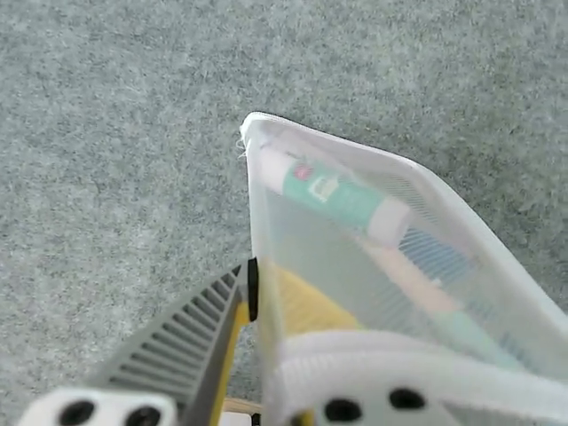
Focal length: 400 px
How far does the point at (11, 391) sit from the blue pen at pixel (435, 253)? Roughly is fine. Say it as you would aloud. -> Twenty-six centimetres.
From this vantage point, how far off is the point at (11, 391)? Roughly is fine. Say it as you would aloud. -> Twenty-three centimetres.
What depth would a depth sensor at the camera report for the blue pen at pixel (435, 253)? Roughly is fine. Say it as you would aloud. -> Twenty-two centimetres.
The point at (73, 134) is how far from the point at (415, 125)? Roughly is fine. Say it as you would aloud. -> Twenty centimetres.
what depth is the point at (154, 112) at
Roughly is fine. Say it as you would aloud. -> Twenty-three centimetres.
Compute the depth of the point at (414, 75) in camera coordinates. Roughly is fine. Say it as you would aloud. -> Twenty-five centimetres.
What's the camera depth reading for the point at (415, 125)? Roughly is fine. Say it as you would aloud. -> Twenty-six centimetres.
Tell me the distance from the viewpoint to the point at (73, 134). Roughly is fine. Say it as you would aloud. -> Twenty-three centimetres.
